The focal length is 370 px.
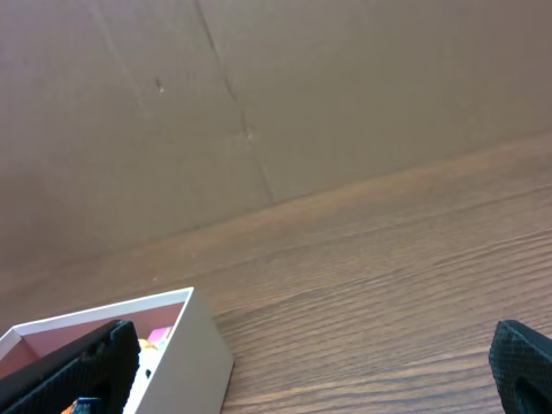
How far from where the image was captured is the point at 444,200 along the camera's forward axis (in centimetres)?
47.2

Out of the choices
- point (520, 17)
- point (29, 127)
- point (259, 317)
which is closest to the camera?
point (259, 317)

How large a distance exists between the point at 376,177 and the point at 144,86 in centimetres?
38.8

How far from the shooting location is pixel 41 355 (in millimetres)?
376

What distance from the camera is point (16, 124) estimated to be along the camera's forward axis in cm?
61.8

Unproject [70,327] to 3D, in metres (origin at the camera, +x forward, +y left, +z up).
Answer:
(0.357, 0.186, -0.110)

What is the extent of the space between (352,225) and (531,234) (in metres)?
0.211

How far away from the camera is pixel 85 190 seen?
0.664 metres

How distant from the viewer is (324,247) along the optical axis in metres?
0.475

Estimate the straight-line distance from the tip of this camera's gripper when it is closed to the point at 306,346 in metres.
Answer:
0.263

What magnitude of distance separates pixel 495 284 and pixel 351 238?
0.185m

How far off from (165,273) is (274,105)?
0.986 ft

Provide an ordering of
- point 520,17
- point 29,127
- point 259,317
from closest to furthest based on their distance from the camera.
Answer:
point 259,317, point 520,17, point 29,127

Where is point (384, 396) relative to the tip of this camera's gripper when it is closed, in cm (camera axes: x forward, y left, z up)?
(17.4, -7.2, -10.5)

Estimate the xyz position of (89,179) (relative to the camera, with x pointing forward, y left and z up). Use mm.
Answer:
(654, 311, 45)

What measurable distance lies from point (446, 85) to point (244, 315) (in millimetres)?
440

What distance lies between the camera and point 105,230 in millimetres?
698

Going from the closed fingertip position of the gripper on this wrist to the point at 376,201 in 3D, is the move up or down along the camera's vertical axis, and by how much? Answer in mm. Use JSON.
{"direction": "up", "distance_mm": 42}

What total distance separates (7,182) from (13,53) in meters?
0.217

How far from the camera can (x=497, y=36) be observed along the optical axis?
1.662ft

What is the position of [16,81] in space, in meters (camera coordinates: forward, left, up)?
(0.587, 0.384, 0.188)

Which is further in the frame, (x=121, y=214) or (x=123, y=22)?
(x=121, y=214)

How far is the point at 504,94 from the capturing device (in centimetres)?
54.0

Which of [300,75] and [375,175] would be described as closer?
[300,75]

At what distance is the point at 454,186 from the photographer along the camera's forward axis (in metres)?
0.493

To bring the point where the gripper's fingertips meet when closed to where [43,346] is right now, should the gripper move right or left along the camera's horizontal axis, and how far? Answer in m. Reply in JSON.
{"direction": "left", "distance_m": 0.226}

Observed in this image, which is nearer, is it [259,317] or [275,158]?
[259,317]
